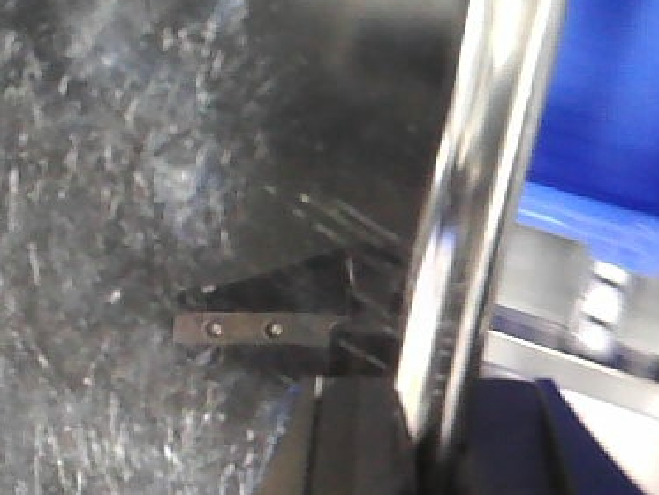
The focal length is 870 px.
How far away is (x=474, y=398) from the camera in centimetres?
10.8

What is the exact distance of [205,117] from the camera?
0.162 m

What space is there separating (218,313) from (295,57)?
0.159 feet

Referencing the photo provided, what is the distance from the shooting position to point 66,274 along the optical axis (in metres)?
0.168

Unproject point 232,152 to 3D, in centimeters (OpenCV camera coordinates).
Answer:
(-1.8, -1.7, 16.1)

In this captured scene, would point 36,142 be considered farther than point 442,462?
Yes

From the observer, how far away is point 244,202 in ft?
0.529

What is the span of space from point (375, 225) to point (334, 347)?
0.073 feet

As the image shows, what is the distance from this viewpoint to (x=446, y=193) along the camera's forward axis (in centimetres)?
14.2

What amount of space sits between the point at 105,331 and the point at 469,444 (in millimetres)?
88

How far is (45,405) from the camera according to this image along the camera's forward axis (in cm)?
16.9

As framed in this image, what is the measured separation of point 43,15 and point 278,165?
0.053m

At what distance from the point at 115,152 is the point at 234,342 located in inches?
1.63

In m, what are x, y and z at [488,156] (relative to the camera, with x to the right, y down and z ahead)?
(0.025, -0.014, 0.135)

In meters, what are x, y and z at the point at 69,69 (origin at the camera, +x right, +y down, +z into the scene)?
(-0.048, -0.033, 0.167)

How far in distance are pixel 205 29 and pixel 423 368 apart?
0.076 m

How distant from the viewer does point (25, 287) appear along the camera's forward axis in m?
0.169

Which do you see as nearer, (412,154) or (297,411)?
(297,411)

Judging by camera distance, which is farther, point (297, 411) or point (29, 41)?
point (29, 41)

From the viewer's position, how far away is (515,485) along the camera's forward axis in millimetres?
91

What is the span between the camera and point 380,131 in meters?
0.151
